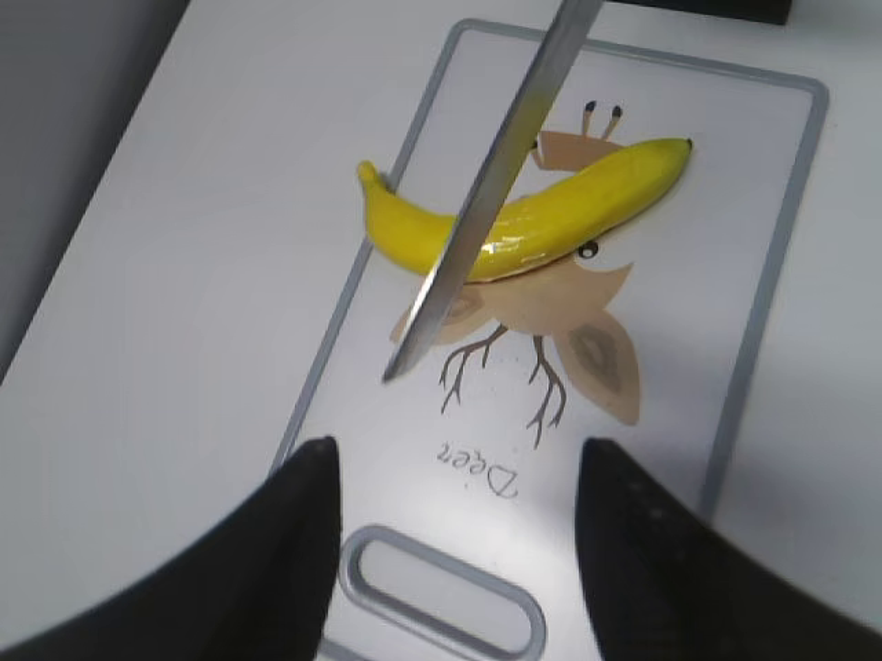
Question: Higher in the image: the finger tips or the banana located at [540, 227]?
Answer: The banana located at [540, 227].

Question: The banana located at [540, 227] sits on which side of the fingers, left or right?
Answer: Right.

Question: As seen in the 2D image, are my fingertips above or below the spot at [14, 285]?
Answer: Below.

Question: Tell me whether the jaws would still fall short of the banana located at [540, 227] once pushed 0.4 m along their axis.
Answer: nope

